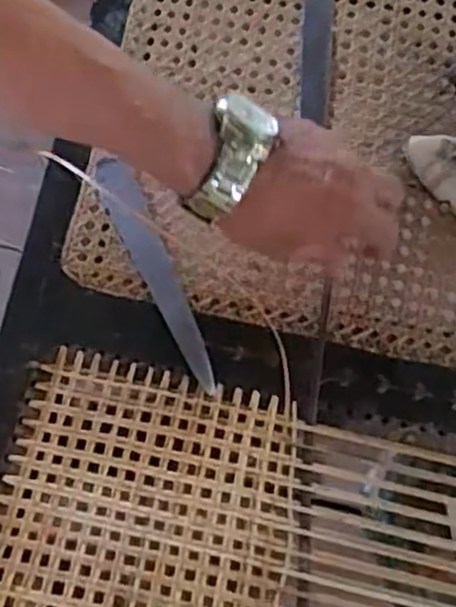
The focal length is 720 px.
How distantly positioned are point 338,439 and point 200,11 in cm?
33.0

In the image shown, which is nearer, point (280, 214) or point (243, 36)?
point (280, 214)

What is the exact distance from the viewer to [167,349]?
20.34 inches

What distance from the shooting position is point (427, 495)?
499mm

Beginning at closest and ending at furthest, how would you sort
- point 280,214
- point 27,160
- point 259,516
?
point 280,214 → point 259,516 → point 27,160

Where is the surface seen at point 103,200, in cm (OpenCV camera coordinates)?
(-9.2, -7.7, 52.0)

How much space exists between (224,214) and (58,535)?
0.751ft

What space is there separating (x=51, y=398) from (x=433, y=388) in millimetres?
263

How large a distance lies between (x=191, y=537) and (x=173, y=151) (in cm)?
24.3

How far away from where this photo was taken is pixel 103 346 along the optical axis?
20.40 inches

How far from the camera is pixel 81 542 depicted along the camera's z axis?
0.469 meters

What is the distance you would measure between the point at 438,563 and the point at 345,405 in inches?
4.21

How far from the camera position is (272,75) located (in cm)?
52.9

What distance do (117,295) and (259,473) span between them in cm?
15.4

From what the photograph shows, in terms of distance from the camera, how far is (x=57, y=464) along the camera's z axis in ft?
1.618

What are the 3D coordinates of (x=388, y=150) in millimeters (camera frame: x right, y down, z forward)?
(119, -116, 529)

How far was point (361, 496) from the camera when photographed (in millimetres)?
496

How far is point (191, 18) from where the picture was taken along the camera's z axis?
0.532 meters

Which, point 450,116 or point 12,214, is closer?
point 450,116

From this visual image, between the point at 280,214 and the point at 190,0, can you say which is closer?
the point at 280,214

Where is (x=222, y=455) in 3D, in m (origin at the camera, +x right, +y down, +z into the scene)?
(-0.005, 0.097, 0.497)

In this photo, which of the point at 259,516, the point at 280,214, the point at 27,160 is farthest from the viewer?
the point at 27,160

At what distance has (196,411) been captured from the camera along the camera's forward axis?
0.507 metres
